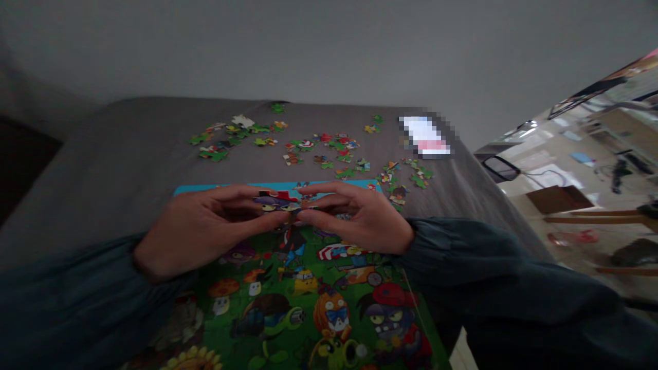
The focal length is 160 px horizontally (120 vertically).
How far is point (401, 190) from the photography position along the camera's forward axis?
288 mm

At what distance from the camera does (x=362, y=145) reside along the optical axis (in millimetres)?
331

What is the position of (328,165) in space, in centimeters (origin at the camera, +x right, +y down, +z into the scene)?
(-0.9, -4.9, 29.2)

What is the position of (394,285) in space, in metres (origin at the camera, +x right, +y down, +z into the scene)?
(0.073, 0.163, 0.201)

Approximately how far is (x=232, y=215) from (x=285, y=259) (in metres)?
0.093

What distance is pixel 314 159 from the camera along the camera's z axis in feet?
0.958

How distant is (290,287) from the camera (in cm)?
18.3

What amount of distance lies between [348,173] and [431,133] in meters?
0.273

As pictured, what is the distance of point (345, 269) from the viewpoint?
0.668ft

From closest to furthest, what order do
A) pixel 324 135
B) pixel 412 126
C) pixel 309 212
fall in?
pixel 309 212 → pixel 324 135 → pixel 412 126

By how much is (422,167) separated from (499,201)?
6.42 inches

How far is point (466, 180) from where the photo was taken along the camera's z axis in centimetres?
32.9

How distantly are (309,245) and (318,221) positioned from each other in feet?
0.269

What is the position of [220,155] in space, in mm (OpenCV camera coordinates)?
(-179, -64, 261)

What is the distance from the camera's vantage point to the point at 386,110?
1.329ft

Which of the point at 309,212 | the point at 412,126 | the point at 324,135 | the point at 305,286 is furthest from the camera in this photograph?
the point at 412,126

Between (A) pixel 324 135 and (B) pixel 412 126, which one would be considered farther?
(B) pixel 412 126

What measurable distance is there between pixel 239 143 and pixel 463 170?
0.440m

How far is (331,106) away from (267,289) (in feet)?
1.465

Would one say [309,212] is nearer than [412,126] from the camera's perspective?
Yes

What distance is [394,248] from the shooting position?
0.512 feet

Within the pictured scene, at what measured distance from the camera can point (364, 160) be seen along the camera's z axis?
1.018 feet

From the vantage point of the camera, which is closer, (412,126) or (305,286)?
(305,286)
